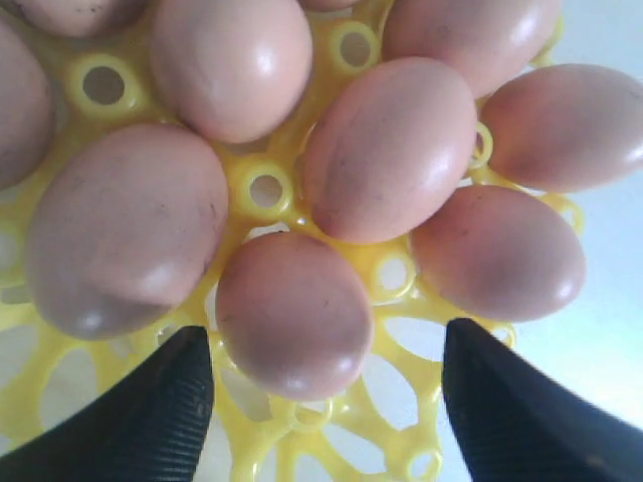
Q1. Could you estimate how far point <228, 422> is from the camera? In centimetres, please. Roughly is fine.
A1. 17 cm, roughly.

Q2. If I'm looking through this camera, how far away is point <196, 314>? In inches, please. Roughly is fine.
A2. Looks like 5 in.

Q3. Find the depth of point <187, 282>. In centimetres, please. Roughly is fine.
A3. Looks like 12 cm.

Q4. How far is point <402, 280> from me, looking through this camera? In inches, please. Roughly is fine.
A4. Approximately 6 in.

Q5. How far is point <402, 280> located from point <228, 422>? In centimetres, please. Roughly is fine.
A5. Around 8 cm, point to point.

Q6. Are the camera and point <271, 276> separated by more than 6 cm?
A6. yep

